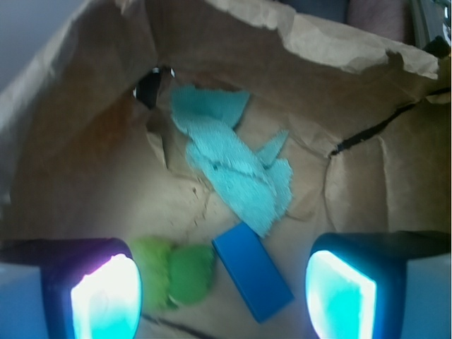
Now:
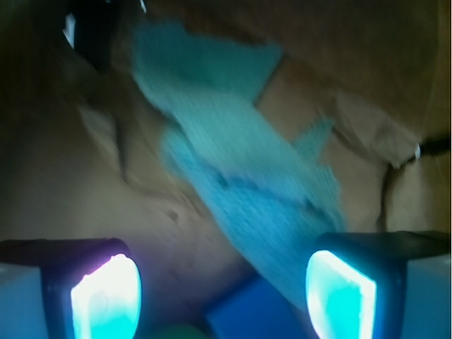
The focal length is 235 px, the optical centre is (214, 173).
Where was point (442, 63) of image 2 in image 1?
[334, 96]
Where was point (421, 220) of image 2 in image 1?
[345, 191]
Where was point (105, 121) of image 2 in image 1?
[157, 139]
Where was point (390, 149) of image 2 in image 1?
[321, 146]
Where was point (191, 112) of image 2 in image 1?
[198, 134]
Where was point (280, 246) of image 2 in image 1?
[246, 199]
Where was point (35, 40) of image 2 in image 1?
[118, 97]
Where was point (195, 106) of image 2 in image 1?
[200, 131]
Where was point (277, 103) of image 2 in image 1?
[254, 122]
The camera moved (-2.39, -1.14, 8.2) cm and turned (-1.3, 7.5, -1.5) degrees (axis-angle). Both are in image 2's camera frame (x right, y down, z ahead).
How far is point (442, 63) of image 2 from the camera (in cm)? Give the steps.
Match in image 1: (334, 96)
Lens distortion: too large to triangulate
Estimated depth ≈ 7.4 cm
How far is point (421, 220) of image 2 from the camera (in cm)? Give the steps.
Match in image 1: (345, 191)
Lens distortion: too large to triangulate
Estimated depth ≈ 10.4 cm
